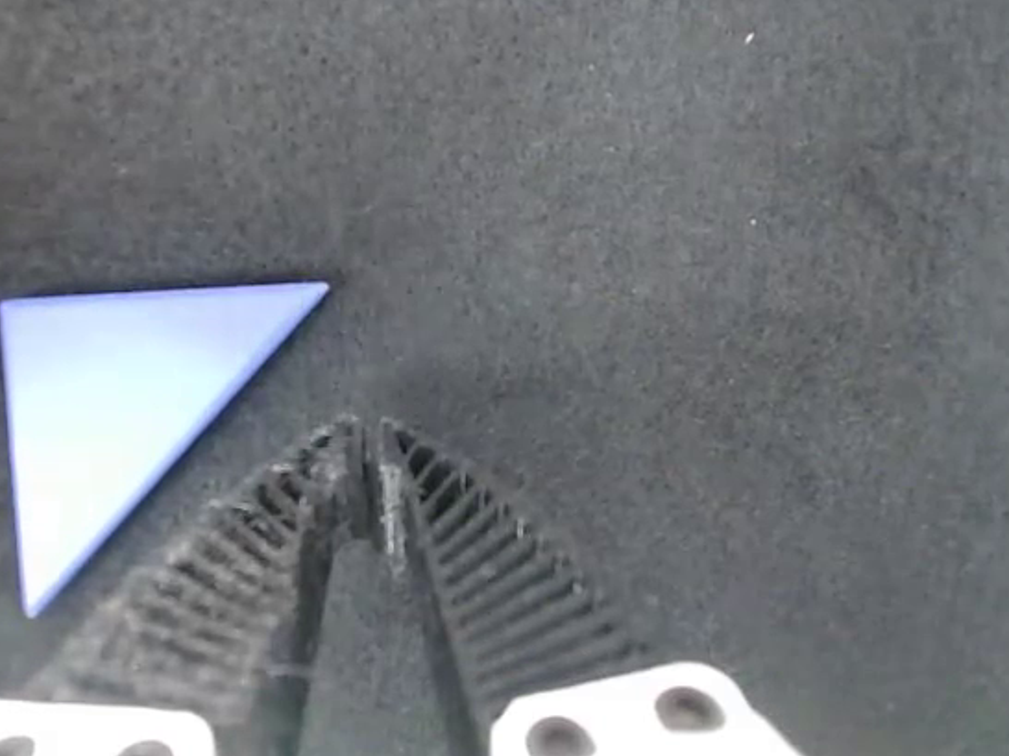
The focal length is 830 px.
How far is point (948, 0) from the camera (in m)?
0.154
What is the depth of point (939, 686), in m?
0.161
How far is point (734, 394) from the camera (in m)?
0.152
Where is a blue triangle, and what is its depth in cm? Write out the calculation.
Pixel: (117, 378)
Endpoints: (9, 299), (181, 453)
Size in pixels = sqrt((181 - 9)^2 + (453 - 299)^2) = 231 px
Physical size ≈ 3.6 cm
Depth = focal length * physical size / size in pixels = 830 * 3.6 / 231 = 12.9 cm
